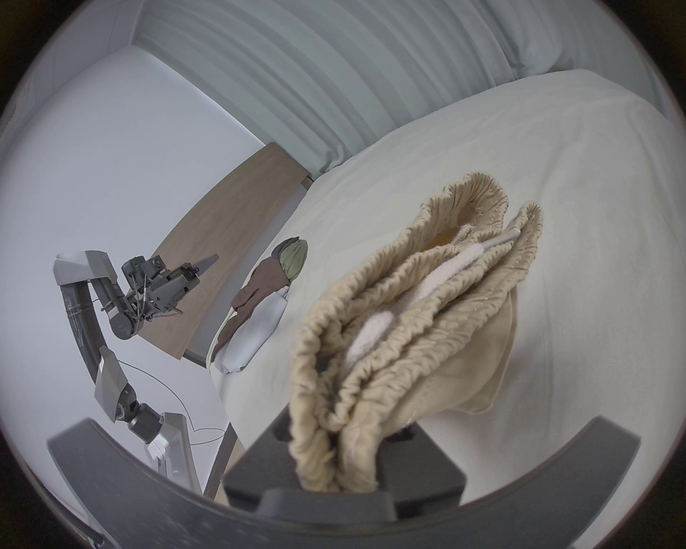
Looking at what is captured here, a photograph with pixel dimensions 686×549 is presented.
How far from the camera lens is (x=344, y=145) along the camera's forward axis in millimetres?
1108

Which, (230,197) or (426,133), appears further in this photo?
(230,197)

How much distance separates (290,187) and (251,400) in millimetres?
1298

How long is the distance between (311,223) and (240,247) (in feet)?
1.668

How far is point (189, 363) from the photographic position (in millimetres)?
752

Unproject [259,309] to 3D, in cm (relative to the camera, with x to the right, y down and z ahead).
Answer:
(-23.1, 9.7, 48.8)

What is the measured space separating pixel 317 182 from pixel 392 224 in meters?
1.086

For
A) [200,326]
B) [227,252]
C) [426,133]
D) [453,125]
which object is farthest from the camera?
[227,252]

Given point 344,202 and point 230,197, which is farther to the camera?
point 230,197

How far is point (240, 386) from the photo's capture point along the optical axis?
1.277 ft

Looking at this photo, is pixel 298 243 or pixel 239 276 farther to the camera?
pixel 239 276

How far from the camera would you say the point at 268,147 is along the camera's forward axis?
3.770ft

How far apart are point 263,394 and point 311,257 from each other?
14.86 inches

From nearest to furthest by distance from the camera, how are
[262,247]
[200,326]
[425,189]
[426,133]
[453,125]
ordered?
[425,189]
[453,125]
[426,133]
[200,326]
[262,247]

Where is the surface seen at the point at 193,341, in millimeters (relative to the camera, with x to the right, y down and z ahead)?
(-761, 337, 759)

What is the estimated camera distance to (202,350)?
0.789 m

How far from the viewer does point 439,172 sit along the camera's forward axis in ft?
1.170

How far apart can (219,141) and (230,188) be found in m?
0.439

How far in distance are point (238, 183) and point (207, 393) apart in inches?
49.26

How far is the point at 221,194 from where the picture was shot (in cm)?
92.2

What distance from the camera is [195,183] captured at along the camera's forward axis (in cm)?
85.9

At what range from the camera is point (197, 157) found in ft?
2.831

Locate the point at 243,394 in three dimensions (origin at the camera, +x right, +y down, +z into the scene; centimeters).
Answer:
(-23.4, 28.4, 36.2)
